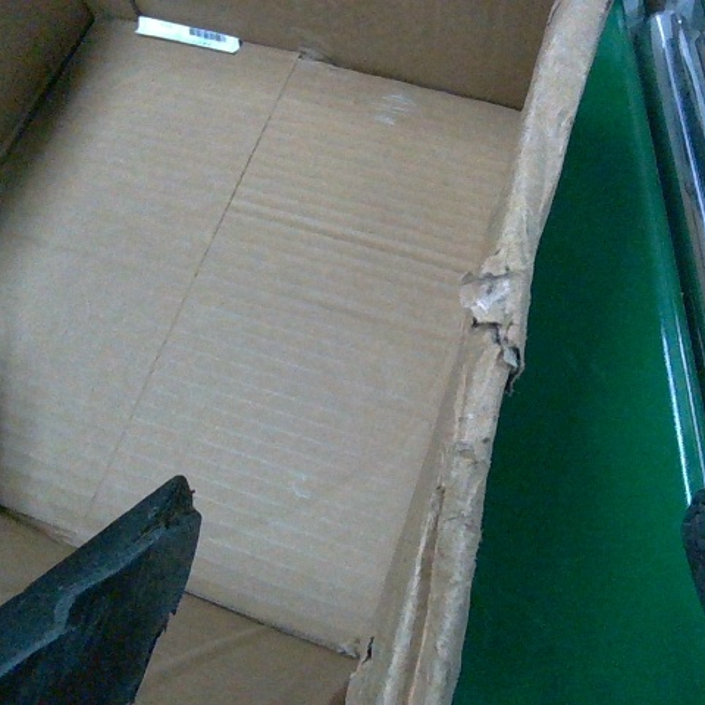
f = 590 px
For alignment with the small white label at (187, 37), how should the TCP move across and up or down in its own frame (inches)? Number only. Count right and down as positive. -5.3, -2.6
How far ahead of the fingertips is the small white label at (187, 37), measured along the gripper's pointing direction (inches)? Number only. 13.2
